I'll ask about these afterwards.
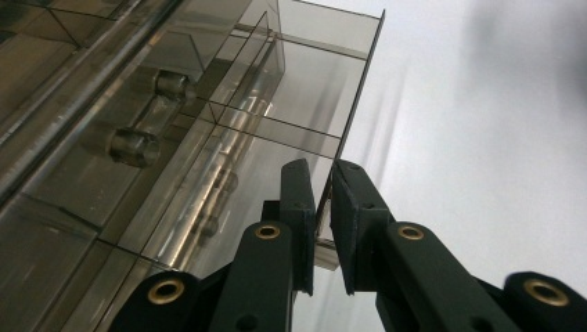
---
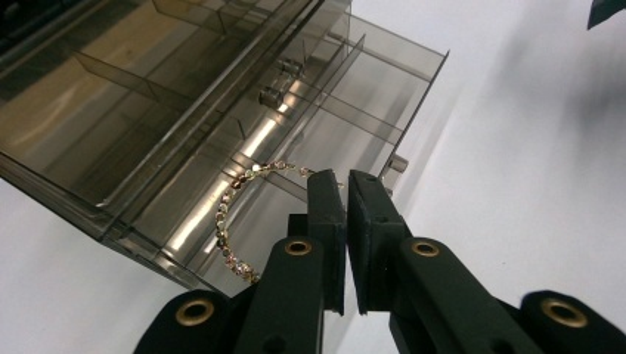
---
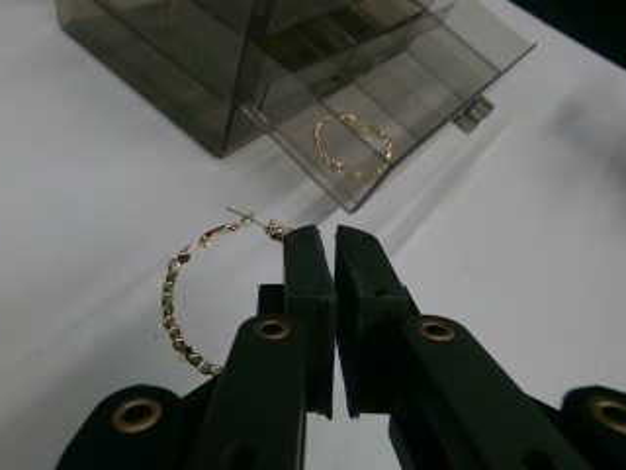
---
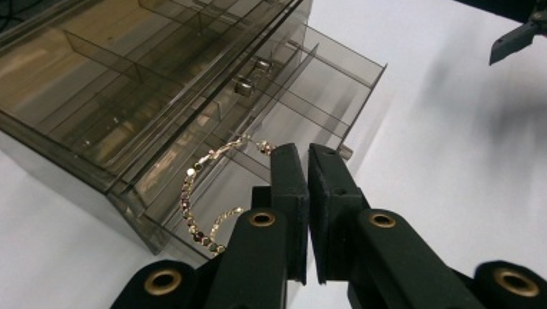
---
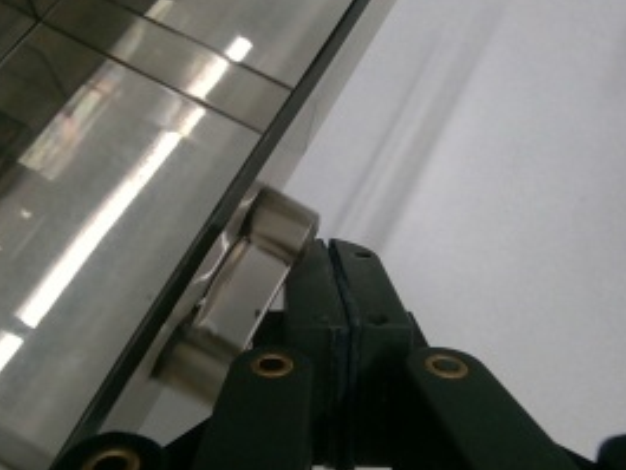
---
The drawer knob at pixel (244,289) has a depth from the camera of 9.1 cm.
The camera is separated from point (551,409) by 12.6 cm.
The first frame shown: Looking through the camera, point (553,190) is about 17.0 cm away.
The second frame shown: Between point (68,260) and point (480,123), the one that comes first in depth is point (68,260).
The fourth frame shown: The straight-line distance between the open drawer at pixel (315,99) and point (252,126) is 8.3 cm.
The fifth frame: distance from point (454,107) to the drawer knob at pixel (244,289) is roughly 10.0 cm
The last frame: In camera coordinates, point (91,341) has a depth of 11.0 cm.
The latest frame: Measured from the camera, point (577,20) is 17.6 cm away.
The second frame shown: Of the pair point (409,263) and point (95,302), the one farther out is point (95,302).
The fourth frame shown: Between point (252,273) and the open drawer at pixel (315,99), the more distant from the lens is the open drawer at pixel (315,99).
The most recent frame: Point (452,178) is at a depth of 14.9 cm.
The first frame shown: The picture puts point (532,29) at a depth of 23.5 cm.
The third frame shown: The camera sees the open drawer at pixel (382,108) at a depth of 31.0 cm.
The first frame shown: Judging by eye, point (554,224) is 16.0 cm from the camera.
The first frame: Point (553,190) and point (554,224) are 2.2 cm apart.
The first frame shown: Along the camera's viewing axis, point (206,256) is 16.3 cm out.
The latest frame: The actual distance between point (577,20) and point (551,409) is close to 12.7 cm.
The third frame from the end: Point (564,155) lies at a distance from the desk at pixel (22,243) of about 38.2 cm.
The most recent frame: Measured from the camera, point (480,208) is 14.6 cm away.
